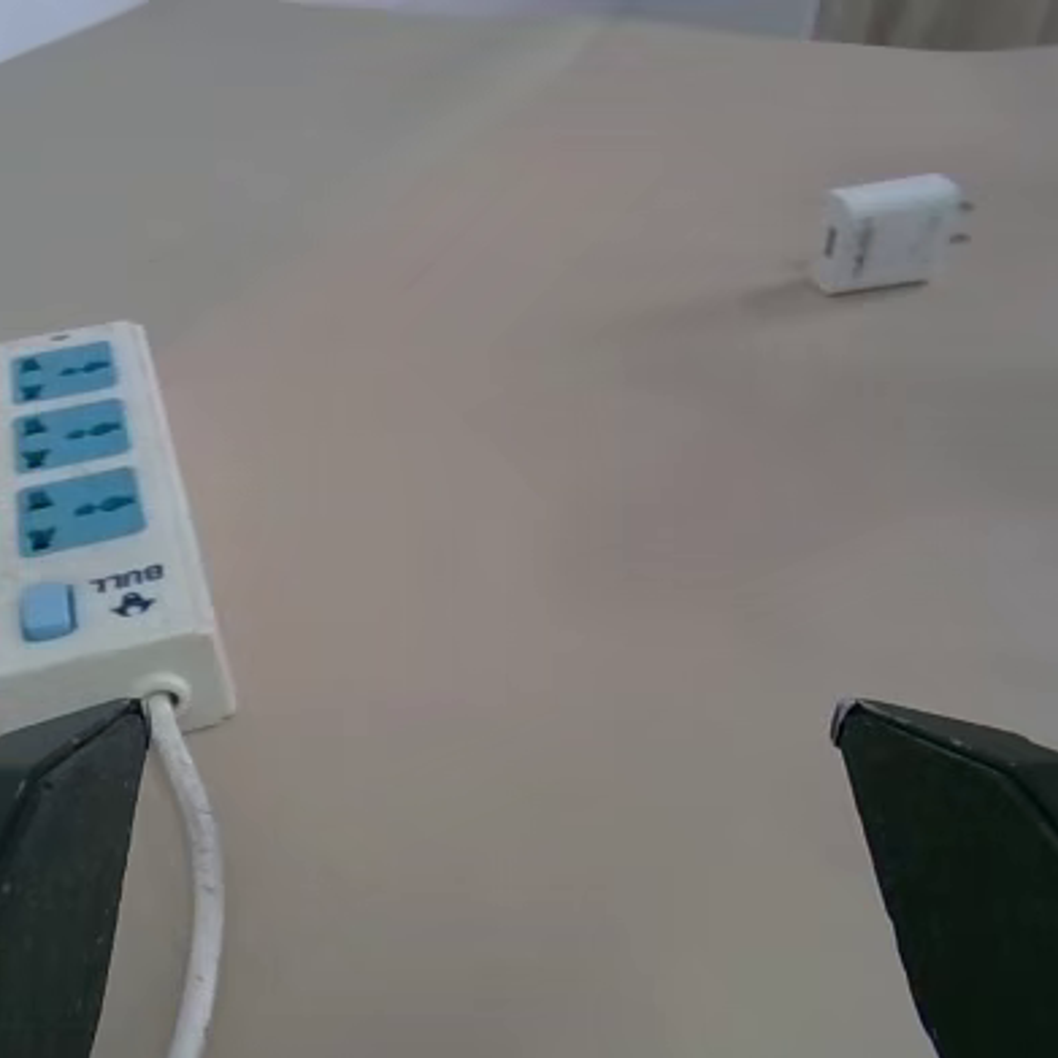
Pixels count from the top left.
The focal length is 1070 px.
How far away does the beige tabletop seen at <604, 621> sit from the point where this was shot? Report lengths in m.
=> 0.293 m
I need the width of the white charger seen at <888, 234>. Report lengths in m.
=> 0.053 m
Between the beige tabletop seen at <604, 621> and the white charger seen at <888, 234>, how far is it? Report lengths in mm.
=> 236 mm
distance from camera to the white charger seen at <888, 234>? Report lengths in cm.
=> 41.0 cm
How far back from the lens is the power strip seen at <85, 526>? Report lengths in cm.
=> 27.4 cm
